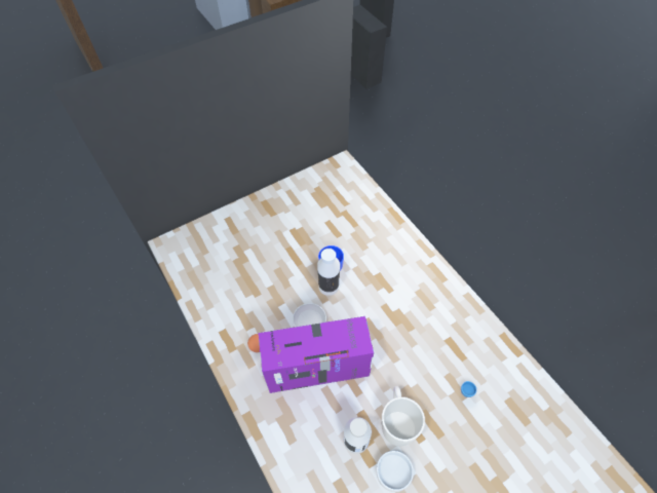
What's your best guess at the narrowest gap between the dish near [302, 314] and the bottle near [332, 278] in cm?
3.7 cm
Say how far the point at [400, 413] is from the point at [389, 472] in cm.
11.3 cm
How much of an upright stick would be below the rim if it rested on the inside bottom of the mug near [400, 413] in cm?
7.3 cm
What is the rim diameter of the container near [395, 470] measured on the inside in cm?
6.2 cm
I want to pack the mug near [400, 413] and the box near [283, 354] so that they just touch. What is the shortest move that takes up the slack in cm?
5.7 cm
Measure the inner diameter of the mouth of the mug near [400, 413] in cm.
7.3 cm
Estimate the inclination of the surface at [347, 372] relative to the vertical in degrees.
0 degrees
